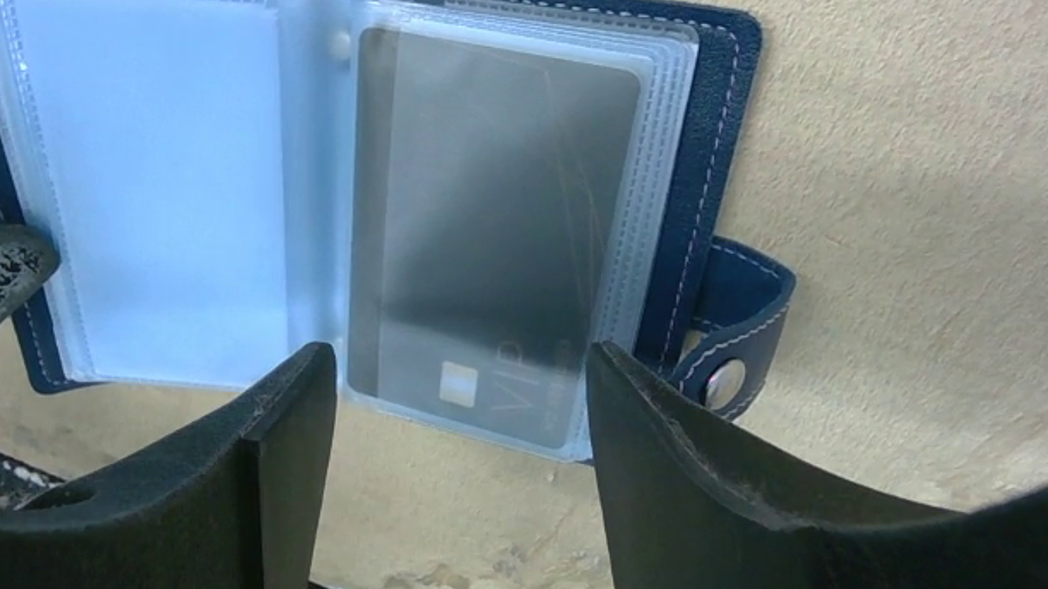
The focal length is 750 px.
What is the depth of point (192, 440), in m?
0.094
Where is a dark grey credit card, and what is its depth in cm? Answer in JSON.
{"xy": [497, 127], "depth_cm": 14.2}
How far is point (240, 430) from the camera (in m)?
0.097
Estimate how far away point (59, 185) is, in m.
0.155
